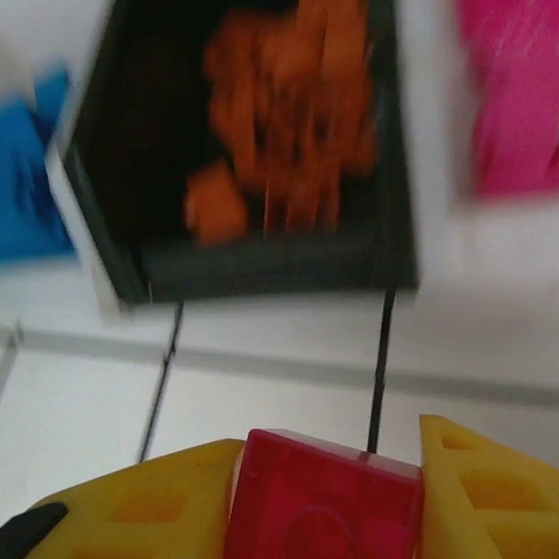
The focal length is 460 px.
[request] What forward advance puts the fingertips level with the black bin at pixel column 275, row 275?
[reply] approx. 8.3 cm
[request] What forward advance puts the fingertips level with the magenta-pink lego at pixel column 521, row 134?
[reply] approx. 8.6 cm
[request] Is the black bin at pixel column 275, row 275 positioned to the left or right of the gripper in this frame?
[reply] left
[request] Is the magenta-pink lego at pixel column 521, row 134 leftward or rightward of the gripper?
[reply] right
